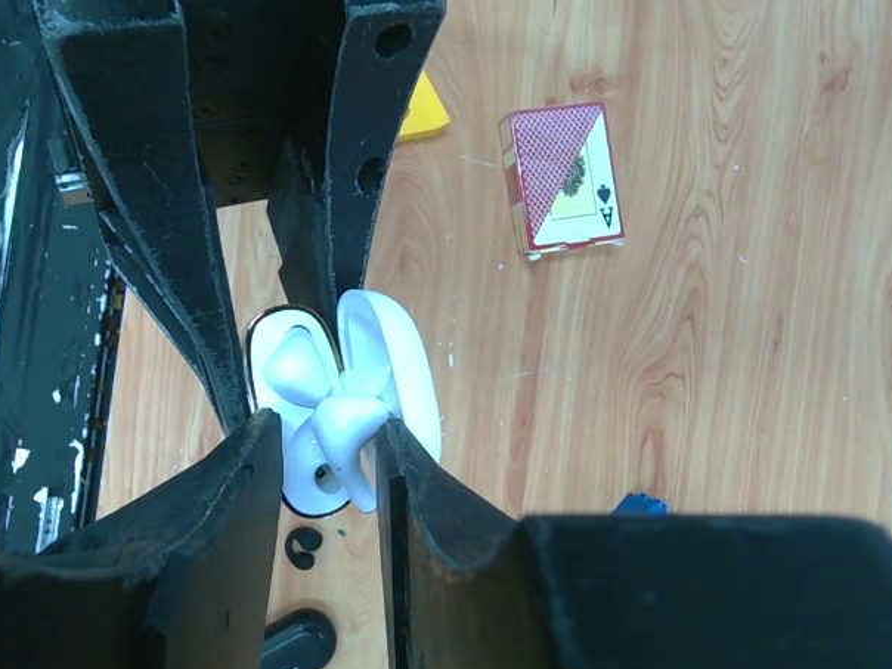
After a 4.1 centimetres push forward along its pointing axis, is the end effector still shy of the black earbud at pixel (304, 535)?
Yes.
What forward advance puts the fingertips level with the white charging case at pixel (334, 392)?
~8 millimetres.
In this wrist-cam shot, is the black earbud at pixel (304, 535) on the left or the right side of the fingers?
Left.
